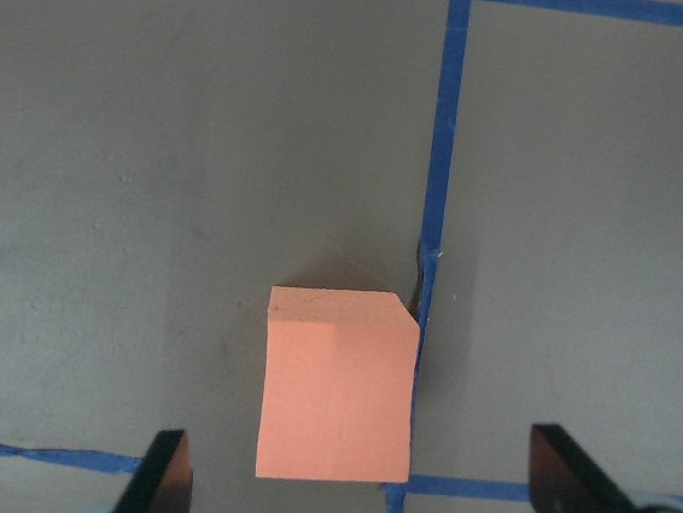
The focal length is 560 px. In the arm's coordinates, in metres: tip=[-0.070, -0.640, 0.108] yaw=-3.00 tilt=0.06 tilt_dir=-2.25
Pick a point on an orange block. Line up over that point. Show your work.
Orange block: at (342, 345)
Going straight down, the gripper lands at: (341, 384)
Gap right in the image ≈ 0.000 m
Gap up in the image ≈ 0.015 m
Image right, in the arm's axes = (cos(yaw), sin(yaw)) = (cos(-3.00), sin(-3.00)) = (-0.990, -0.141)
Image up, in the arm's axes = (-sin(yaw), cos(yaw)) = (0.141, -0.990)
Move = gap right × image right + gap up × image up = 0.000 × (-0.990, -0.141) + 0.015 × (0.141, -0.990) = (0.002, -0.015) m
Goal = tip + move = (-0.070, -0.640) + (0.002, -0.015) = (-0.068, -0.655) m
Length of the move = √(0.002² + (-0.015)²) = 0.015 m
Lined up before moving (within 0.02 m)? 0.015 < 0.02, so yes
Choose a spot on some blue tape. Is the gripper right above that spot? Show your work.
Blue tape: at (95, 460)
Going straight down, the gripper lands at: (341, 384)
Gap right in the image ≈ -0.117 m
Gap up in the image ≈ -0.055 m
Image right, in the arm's axes = (cos(yaw), sin(yaw)) = (cos(-3.00), sin(-3.00)) = (-0.990, -0.141)
Image up, in the arm's axes = (-sin(yaw), cos(yaw)) = (0.141, -0.990)
Move = gap right × image right + gap up × image up = -0.117 × (-0.990, -0.141) + (-0.055) × (0.141, -0.990) = (0.108, 0.071) m
Goal = tip + move = (-0.070, -0.640) + (0.108, 0.071) = (0.038, -0.569) m
Length of the move = √(0.108² + 0.071²) = 0.129 m
Lined up (within 0.02 m)? 0.129 ≥ 0.02, so no
